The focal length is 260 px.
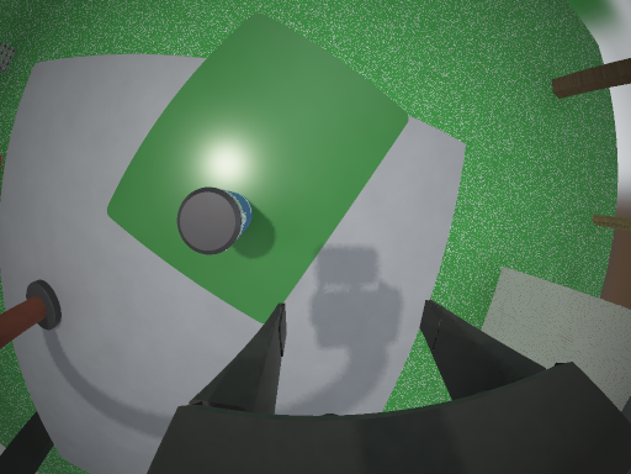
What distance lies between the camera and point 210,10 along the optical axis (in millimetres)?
867

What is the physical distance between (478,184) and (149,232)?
1524 millimetres

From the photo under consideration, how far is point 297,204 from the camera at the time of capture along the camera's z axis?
1.075 feet

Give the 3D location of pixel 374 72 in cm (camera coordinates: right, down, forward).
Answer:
(28.6, -80.4, 106.1)

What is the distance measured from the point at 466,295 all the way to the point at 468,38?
65.46 inches

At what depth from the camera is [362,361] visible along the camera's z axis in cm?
38.1

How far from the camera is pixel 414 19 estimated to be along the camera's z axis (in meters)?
1.048

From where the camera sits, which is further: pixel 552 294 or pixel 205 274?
pixel 552 294

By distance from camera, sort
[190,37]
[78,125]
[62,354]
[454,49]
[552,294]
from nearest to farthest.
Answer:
[78,125] < [62,354] < [190,37] < [552,294] < [454,49]

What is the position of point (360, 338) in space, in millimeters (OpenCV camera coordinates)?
(69, 157, 373)

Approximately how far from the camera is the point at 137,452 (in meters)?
0.335

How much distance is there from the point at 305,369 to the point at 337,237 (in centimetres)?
21.1

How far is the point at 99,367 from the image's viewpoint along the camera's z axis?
302 mm

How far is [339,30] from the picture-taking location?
0.999 meters

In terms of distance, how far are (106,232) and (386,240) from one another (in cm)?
40.6

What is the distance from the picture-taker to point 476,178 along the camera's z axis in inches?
48.80

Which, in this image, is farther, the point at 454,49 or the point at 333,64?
the point at 454,49
